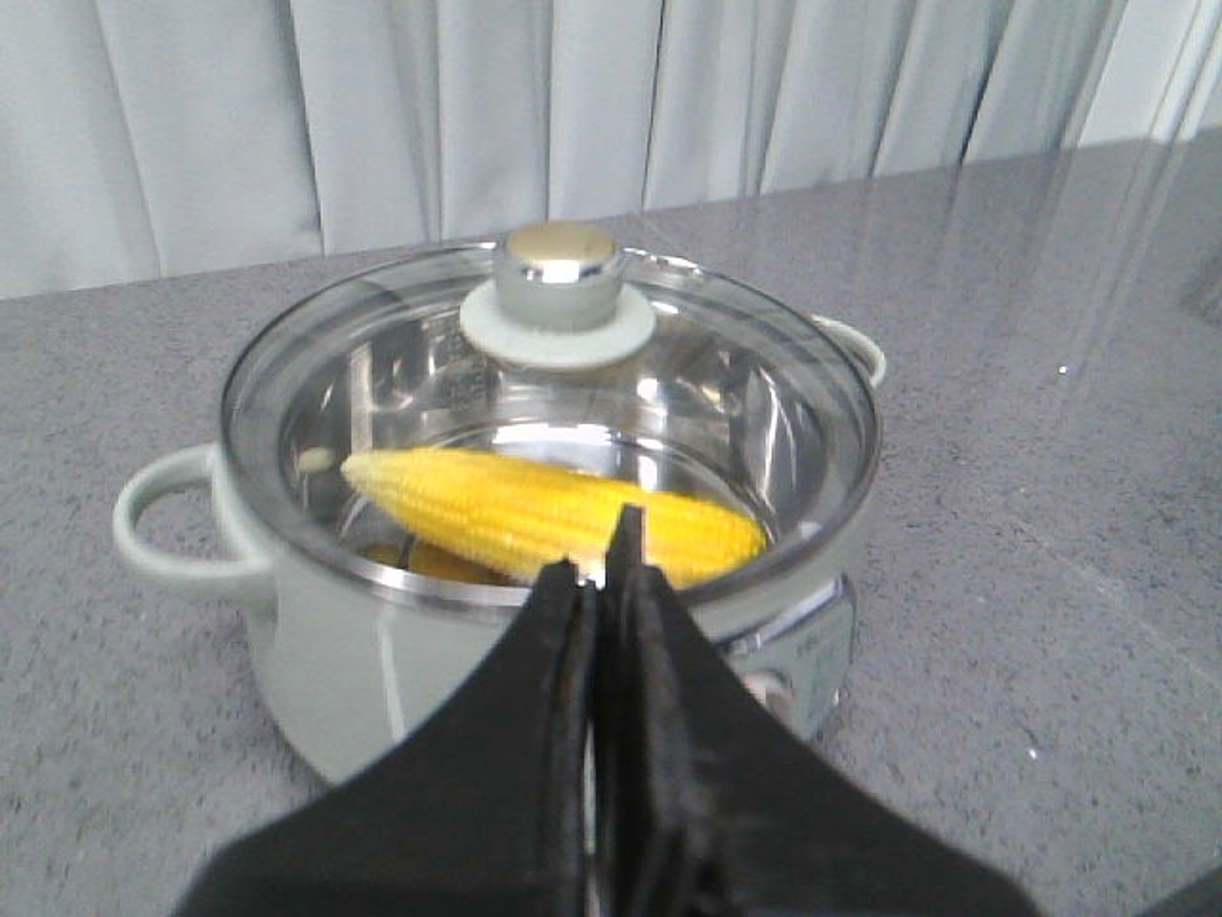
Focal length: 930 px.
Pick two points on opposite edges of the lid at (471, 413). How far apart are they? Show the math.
Actual size: about 23.6 cm
Opposite edges: (221, 422), (870, 401)
Size in pixels = sqrt((870 - 221)^2 + (422 - 401)^2) = 649 px
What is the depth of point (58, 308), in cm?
65.7
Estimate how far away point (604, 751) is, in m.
0.108
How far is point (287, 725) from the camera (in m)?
0.336
